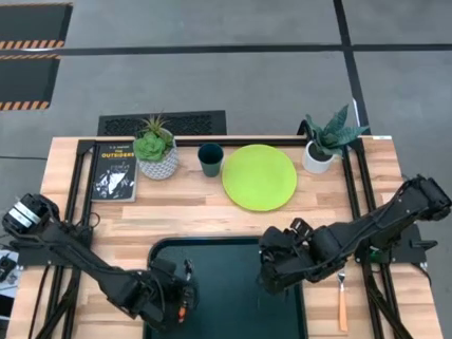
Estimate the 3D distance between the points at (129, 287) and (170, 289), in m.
0.151
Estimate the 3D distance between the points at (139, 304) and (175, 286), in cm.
14.0
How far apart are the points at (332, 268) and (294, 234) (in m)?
0.189
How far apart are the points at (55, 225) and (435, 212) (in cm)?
72.3
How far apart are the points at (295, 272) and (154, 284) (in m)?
0.353
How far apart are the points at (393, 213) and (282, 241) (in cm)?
22.4
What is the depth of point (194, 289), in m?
0.807
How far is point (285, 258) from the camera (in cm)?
65.2
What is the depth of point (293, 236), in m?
0.781
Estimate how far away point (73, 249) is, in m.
0.655
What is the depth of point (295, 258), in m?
0.647
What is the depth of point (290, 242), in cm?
72.8
